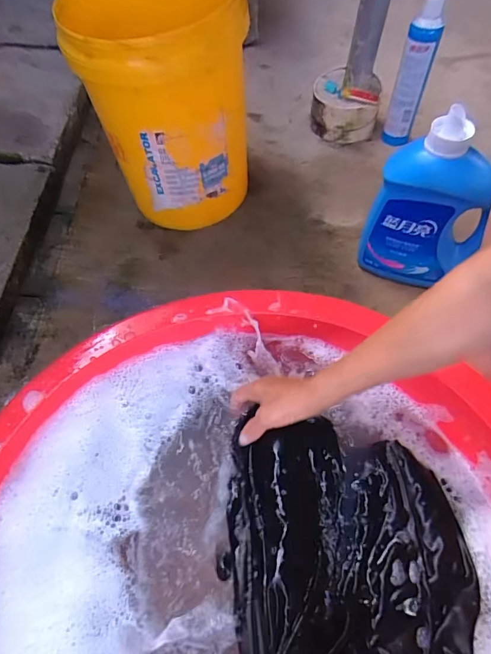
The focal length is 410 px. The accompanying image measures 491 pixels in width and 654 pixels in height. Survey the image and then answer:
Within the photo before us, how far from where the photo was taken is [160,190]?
0.86m

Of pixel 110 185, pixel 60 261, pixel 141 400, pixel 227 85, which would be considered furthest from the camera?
pixel 110 185

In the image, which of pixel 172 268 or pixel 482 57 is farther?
pixel 482 57

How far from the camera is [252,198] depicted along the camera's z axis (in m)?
1.00

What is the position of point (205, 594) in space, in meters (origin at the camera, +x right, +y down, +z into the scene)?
(-0.046, 0.309, 0.429)

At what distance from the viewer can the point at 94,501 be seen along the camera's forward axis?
486 millimetres

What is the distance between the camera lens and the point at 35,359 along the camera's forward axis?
2.572ft

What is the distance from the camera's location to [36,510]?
47.4 cm

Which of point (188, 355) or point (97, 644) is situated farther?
point (188, 355)

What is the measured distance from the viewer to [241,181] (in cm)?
92.8

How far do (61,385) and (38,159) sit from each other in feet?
2.49

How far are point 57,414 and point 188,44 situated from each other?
561 millimetres

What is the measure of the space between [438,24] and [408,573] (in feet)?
3.29

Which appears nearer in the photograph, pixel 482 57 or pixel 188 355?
pixel 188 355

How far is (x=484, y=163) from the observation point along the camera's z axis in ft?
2.12

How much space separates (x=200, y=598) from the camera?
0.43 metres

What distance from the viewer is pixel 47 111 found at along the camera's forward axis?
3.859 ft

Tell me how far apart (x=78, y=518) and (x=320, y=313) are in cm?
41.3

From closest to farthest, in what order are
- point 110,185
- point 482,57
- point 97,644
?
point 97,644
point 110,185
point 482,57

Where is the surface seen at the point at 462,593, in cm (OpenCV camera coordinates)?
(24.1, 29.8, 41.9)

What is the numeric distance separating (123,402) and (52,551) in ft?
0.67

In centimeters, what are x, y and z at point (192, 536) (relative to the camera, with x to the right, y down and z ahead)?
(-6.5, 25.9, 46.7)

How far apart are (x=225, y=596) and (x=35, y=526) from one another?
0.24 m
